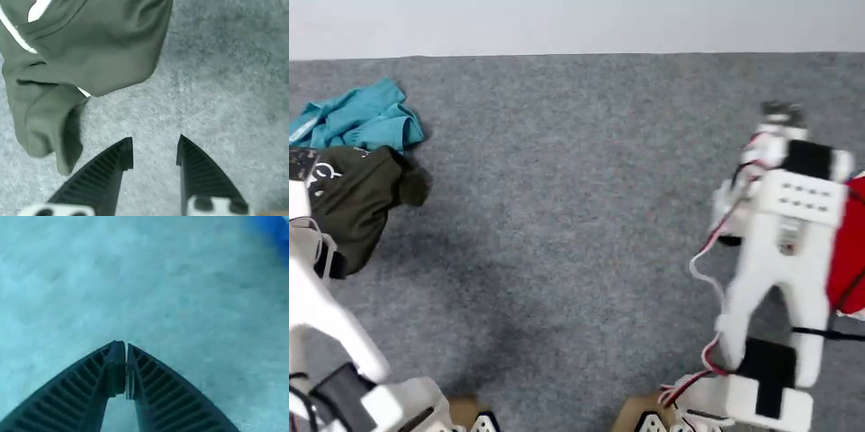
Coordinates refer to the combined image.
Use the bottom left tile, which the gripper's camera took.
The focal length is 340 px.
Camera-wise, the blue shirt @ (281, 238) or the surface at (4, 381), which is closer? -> The nearer one is the blue shirt @ (281, 238).
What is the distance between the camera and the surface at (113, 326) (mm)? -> Roughly 239 millimetres from the viewpoint.
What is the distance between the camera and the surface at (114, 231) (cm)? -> That's 21.3 centimetres.
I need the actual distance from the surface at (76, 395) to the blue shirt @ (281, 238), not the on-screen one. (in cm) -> Approximately 15.6 centimetres.
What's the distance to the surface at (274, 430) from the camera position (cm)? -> Somewhere near 26.9 centimetres.
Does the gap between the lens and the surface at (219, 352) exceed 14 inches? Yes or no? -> no
